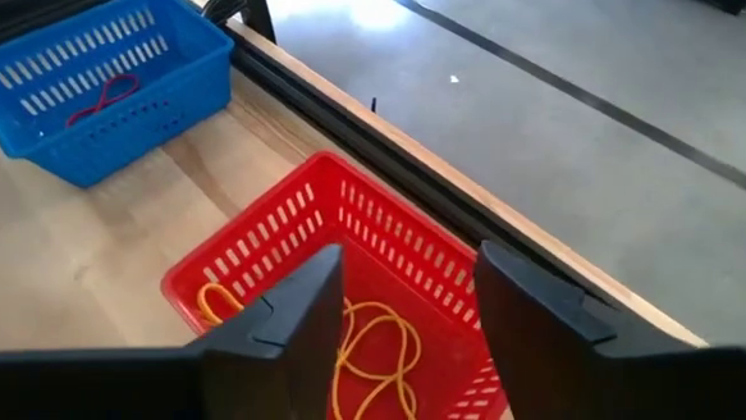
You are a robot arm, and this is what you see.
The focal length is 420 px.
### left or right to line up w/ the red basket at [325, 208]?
left

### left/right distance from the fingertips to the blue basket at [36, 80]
10.5 inches left

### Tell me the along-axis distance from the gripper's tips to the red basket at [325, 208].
5.8 inches

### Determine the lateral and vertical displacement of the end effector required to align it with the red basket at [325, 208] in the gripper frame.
1.7 inches left; 1.8 inches down

